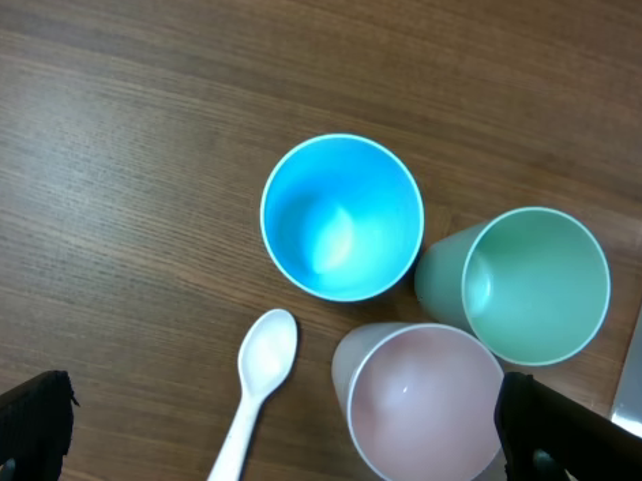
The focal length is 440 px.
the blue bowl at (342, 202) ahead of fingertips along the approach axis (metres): 0.190
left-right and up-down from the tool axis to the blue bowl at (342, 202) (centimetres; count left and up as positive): [-3.6, -3.1]
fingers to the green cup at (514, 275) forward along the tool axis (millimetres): 165
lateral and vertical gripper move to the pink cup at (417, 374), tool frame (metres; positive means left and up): [-0.076, -0.111]
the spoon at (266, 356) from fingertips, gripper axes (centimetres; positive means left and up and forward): [+1.2, -11.1, +13.8]
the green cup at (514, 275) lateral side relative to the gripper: right
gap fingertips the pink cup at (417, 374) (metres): 0.183
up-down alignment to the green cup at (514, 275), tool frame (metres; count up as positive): -0.070
